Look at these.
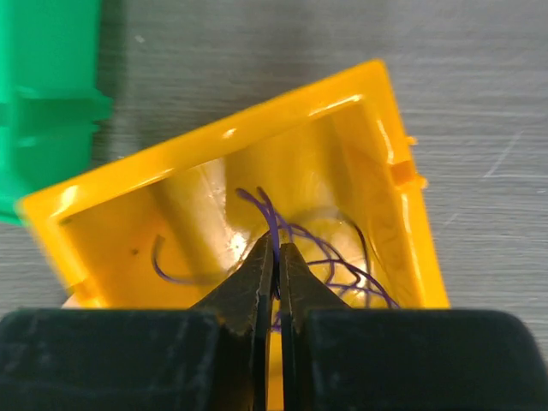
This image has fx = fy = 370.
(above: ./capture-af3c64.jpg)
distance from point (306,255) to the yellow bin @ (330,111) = 107 mm.
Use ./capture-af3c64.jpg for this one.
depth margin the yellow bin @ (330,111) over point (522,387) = 79 mm.
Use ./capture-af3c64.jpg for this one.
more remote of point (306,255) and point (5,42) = Point (306,255).
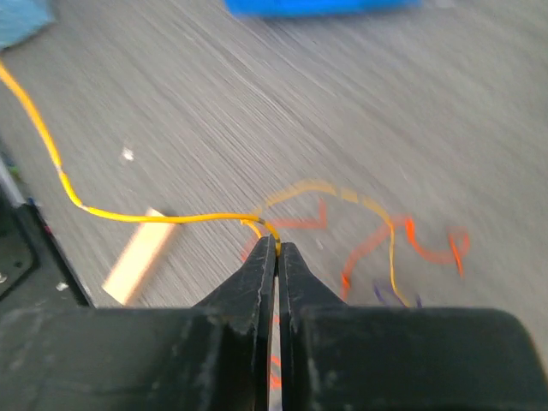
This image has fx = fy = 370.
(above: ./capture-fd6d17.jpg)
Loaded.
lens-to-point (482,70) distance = 263 mm.
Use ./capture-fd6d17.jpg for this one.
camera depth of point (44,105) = 394 mm.
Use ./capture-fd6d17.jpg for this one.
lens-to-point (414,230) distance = 250 mm.
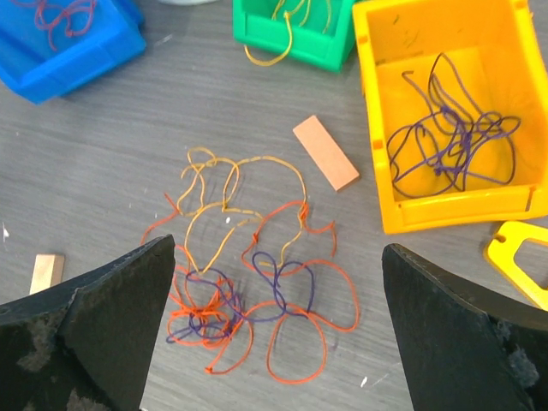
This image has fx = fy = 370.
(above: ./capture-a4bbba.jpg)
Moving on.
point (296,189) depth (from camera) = 352 mm.
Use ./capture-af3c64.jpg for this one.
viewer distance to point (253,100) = 181 mm.
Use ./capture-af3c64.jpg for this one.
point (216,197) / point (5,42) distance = 108 mm.
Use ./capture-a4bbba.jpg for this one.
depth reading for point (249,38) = 368 mm.
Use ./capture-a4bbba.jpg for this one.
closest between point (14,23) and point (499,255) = Point (499,255).
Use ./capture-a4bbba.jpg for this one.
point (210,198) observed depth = 374 mm.
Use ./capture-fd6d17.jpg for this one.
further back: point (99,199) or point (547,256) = Point (99,199).
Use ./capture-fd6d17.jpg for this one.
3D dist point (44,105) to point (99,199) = 142 mm.
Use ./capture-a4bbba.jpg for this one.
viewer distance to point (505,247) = 278 mm.
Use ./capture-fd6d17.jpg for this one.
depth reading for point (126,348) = 32 mm.
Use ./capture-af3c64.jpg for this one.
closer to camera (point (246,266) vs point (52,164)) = Point (246,266).
